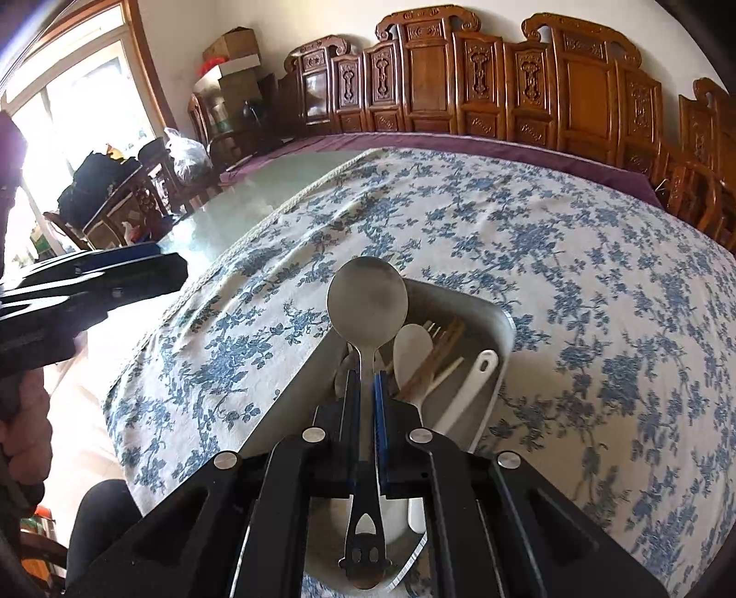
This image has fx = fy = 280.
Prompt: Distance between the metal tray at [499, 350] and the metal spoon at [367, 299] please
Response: As the crow flies, the metal tray at [499, 350] to the metal spoon at [367, 299] is 5 in.

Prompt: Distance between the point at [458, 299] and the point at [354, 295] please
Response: As the crow flies, the point at [458, 299] to the point at [354, 295] is 4 in.

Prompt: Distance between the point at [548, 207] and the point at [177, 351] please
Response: As the crow flies, the point at [548, 207] to the point at [177, 351] is 22 in.

